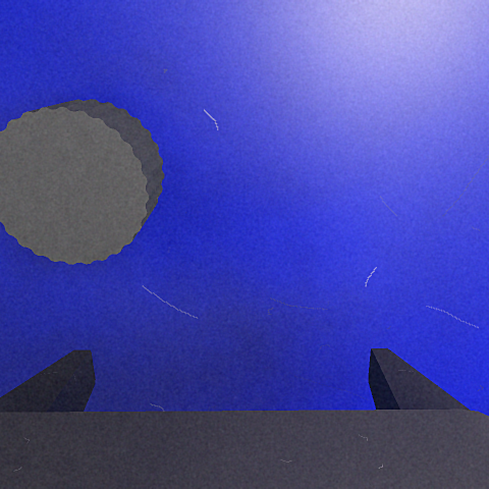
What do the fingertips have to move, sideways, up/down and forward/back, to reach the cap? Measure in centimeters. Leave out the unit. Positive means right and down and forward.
[-5.2, -6.1, 1.7]

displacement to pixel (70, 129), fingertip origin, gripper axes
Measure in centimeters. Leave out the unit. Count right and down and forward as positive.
[-5.0, -7.7, 1.7]

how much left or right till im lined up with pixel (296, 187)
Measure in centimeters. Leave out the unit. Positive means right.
2.5

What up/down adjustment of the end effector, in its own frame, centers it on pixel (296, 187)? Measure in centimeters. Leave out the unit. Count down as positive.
-5.0

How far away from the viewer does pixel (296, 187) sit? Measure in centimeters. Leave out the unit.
19.5

